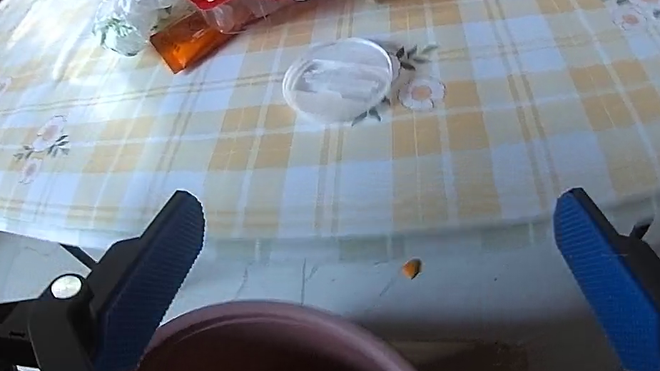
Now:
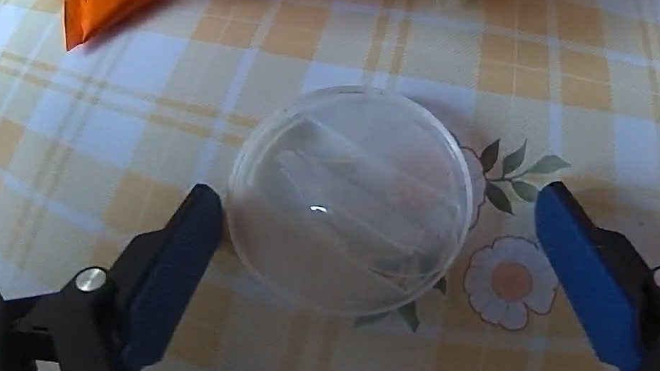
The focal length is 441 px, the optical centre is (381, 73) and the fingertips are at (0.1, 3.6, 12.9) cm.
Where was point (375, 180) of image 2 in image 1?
[349, 71]
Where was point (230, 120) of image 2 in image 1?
[276, 74]
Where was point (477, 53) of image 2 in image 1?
[388, 19]
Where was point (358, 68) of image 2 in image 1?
[333, 39]
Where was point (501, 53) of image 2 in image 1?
[399, 16]
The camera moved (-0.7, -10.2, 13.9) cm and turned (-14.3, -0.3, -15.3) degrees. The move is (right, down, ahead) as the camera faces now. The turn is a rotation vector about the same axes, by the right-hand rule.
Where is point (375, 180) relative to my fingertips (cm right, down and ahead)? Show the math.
Same point in image 1: (349, 71)
Lens distortion: small
With the camera's turn undone = (349, 71) rotated by (14.3, 0.3, 15.3) degrees = (367, -49)
Parallax in y = -49 - 180 = -229 px
Pixels from centre = -49 - 73 = -122 px
Depth = (focal length * move down - pixels from centre * move ahead) / parallax = (441 * (-10.2) - (-122) * 13.9) / (-229) = (-4498.2 - (-1695.8)) / (-229) = -2802.4 / (-229) = 12.2 cm
Right of the camera = (x - centre x) * depth / focal length = (375 - 381) * 12.2 / 441 = -0.2 cm
Down from the camera = (y - centre y) * depth / focal length = (180 - 73) * 12.2 / 441 = 3.0 cm
Offset = (right, down, depth) - fingertips = (-0.2, 3.0, 12.2) - (0.1, 3.6, 12.9) = (-0.3, -0.6, -0.7) cm
Between the fingers? yes
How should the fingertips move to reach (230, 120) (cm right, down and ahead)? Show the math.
Same point in image 1: (276, 74)
Lens distortion: small
With the camera's turn undone = (276, 74) rotated by (14.3, 0.3, 15.3) degrees = (293, -66)
Parallax in y = -66 - 120 = -186 px
Pixels from centre = -66 - 73 = -139 px
Depth = (focal length * move down - pixels from centre * move ahead) / parallax = (441 * (-10.2) - (-139) * 13.9) / (-186) = (-4498.2 - (-1932.1)) / (-186) = -2566.1 / (-186) = 13.8 cm
Right of the camera: about -5.0 cm
Down from the camera: about 1.6 cm
Offset = (right, down, depth) - fingertips = (-5.0, 1.6, 13.8) - (0.1, 3.6, 12.9) = (-5.1, -2.0, 0.9) cm
Between the fingers? no
